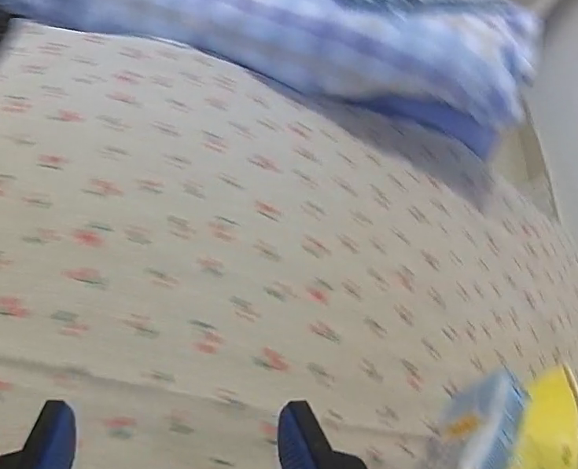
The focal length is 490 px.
Depth estimate for the bed near (163,238), please. Round it. 29 centimeters
Distance of the spot at pixel (415,176) from the lens? Round it. 46 centimeters
Distance between the spot at pixel (552,70) and the bed near (163,238) please
Round it. 207 centimeters
Does the spot at pixel (154,66) lie farther from the camera than the spot at pixel (520,313)? No
